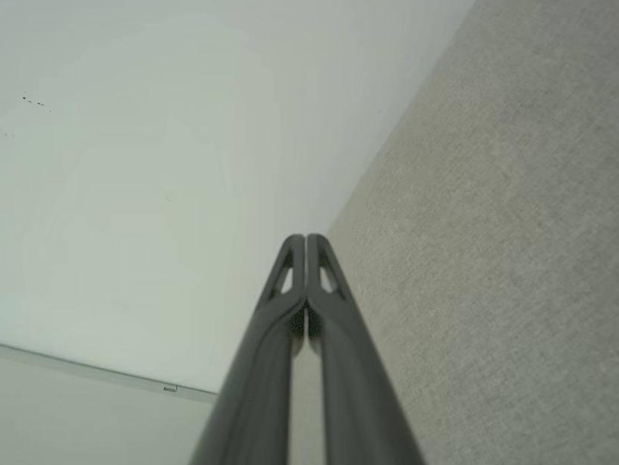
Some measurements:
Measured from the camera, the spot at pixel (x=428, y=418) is 21 cm away.
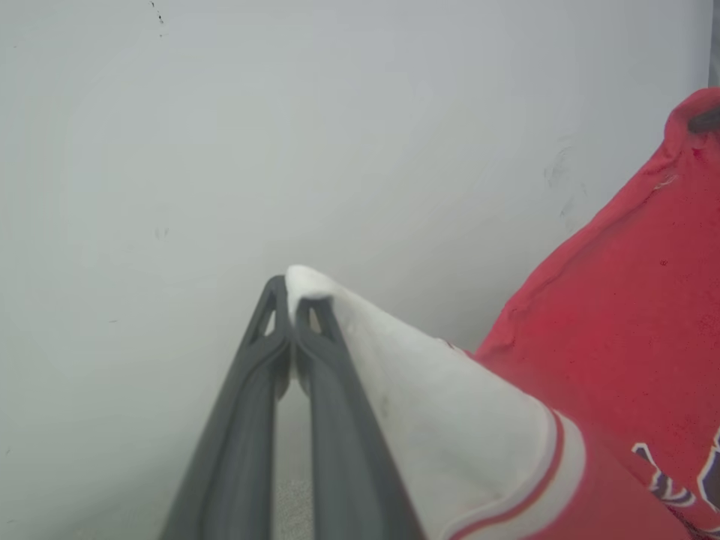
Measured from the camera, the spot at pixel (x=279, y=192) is 51 cm away.
